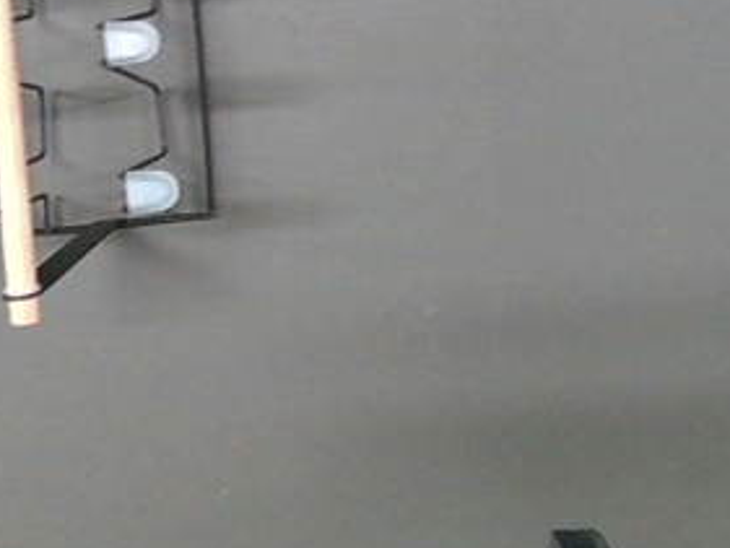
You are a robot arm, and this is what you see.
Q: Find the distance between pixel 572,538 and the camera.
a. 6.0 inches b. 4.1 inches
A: a.
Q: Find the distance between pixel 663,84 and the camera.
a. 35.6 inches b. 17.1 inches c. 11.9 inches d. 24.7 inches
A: d.
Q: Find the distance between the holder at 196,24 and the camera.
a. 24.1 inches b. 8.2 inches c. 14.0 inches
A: a.
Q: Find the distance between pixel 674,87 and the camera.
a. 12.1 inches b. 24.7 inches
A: b.
